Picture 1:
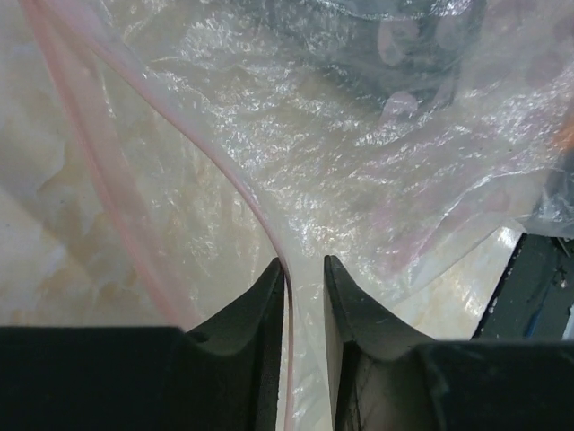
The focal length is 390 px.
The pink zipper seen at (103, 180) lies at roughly 8 inches from the camera.
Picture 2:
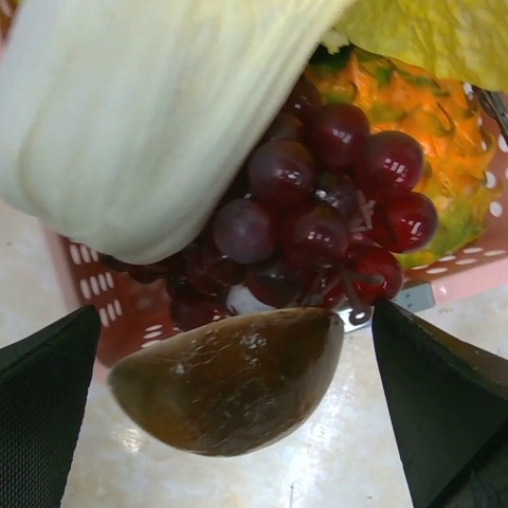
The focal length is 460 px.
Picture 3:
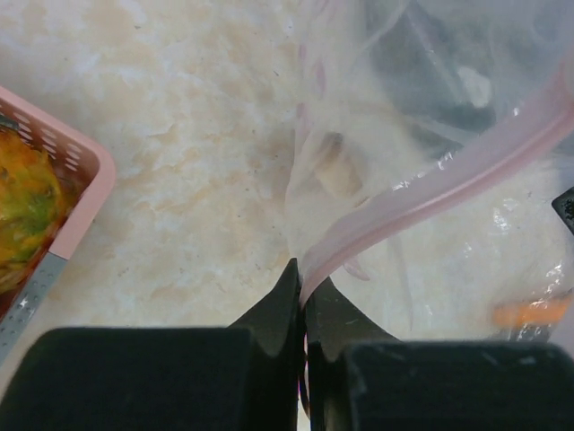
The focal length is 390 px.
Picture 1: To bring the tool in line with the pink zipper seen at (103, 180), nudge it left.
